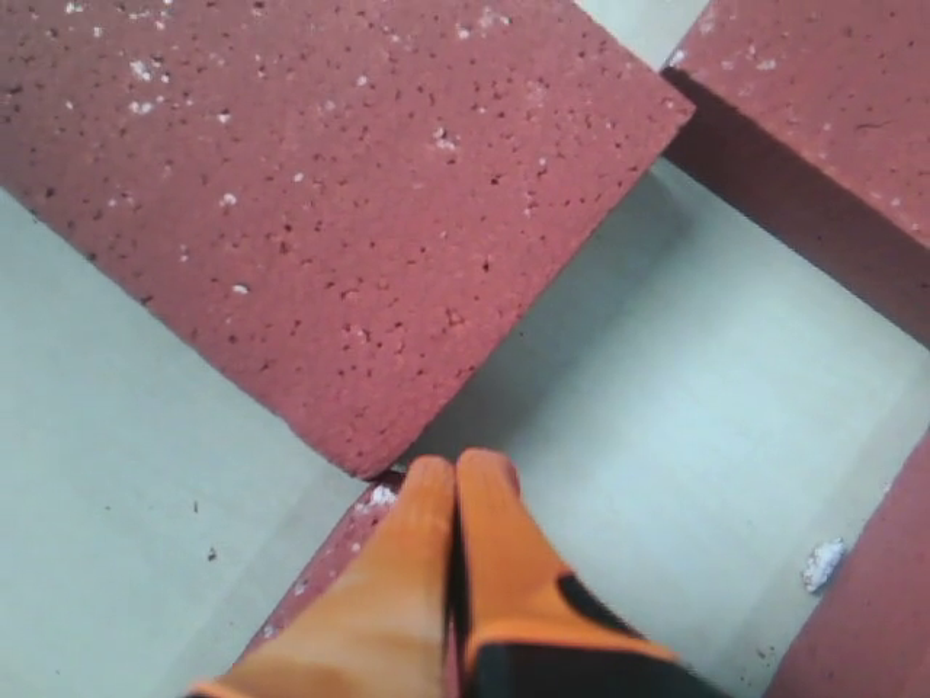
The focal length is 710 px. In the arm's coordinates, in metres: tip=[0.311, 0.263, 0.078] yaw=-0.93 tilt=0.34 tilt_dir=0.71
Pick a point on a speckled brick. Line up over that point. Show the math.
Speckled brick: at (340, 189)
Spot straight below the gripper: (462, 421)
Gap right in the image ≈ -0.029 m
Gap up in the image ≈ 0.060 m
Image right, in the arm's axes = (cos(yaw), sin(yaw)) = (cos(-0.93), sin(-0.93)) = (0.598, -0.802)
Image up, in the arm's axes = (-sin(yaw), cos(yaw)) = (0.802, 0.598)
Move = gap right × image right + gap up × image up = -0.029 × (0.598, -0.802) + 0.060 × (0.802, 0.598) = (0.031, 0.059) m
Target = tip + move = (0.311, 0.263) + (0.031, 0.059) = (0.342, 0.322) m
Length of the move = √(0.031² + 0.059²) = 0.067 m
Lined up to begin with (within 0.02 m)? 0.067 ≥ 0.02, so no
